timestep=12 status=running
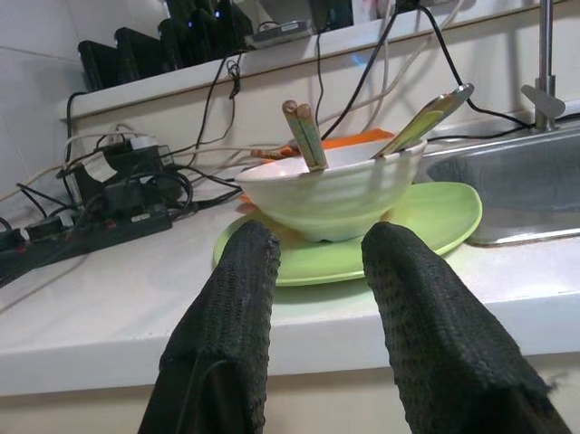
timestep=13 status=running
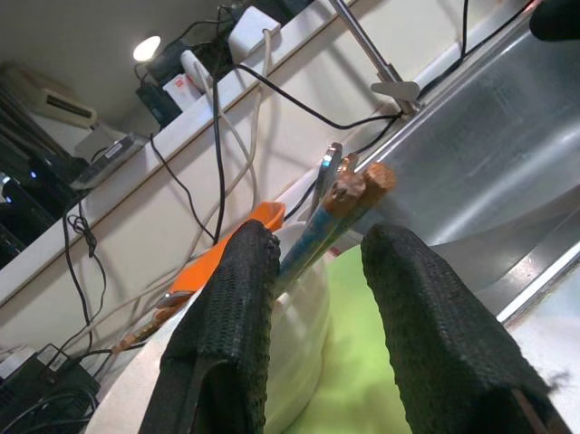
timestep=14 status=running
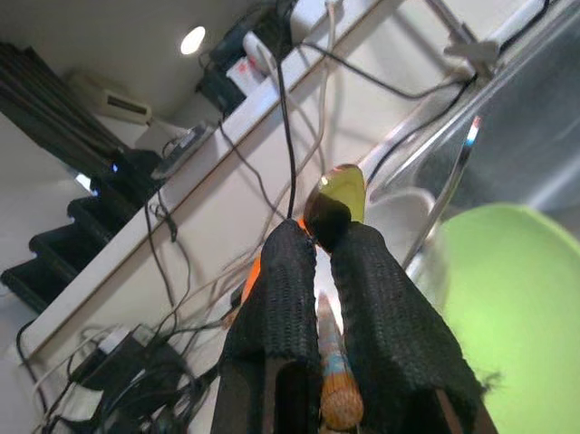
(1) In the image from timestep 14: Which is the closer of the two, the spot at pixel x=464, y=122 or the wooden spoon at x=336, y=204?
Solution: the wooden spoon at x=336, y=204
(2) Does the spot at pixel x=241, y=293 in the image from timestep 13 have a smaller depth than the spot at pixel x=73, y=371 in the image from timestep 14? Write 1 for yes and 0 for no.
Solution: 1
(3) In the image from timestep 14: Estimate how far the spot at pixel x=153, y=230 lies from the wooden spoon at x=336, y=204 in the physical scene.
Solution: approximately 57.7cm
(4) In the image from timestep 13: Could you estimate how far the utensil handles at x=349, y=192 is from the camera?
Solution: approximately 7.3cm
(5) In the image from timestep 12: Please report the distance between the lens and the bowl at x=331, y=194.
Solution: approximately 25.8cm
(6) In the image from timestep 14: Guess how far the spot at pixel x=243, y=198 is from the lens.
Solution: approximately 63.2cm
